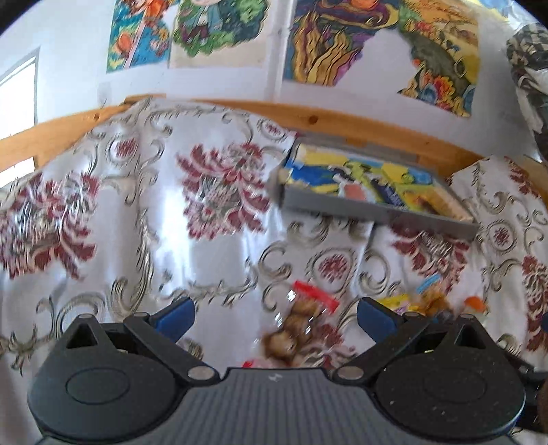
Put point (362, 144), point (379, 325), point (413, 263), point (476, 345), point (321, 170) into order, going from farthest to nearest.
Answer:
point (362, 144) > point (321, 170) > point (413, 263) > point (379, 325) > point (476, 345)

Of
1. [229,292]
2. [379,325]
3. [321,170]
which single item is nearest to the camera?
[379,325]

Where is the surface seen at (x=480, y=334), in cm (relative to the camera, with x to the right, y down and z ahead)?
(7.3, 3.5, 6.4)

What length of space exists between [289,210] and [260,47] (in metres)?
0.45

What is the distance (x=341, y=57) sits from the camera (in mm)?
492

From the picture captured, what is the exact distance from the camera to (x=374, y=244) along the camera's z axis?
34.7cm

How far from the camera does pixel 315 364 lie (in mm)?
232

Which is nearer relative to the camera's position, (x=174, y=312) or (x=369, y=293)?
(x=174, y=312)

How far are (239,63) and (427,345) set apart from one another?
0.67 meters

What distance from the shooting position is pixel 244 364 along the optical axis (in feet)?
0.71

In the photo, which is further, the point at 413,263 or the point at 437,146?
the point at 437,146

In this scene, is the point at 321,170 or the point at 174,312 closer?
the point at 174,312

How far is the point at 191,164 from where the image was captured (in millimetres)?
343

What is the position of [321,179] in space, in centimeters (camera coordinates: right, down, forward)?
(8.4, -10.9, 46.3)

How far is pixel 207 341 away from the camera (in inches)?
8.93

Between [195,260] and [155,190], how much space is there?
0.10m

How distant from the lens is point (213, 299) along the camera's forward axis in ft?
0.87

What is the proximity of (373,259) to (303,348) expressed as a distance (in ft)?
0.51

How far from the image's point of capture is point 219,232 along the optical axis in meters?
0.32

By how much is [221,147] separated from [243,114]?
0.361 ft

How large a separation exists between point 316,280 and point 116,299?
0.760 ft

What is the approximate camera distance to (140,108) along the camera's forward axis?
377mm

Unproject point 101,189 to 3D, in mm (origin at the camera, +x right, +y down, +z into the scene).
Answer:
(-238, -65, 282)
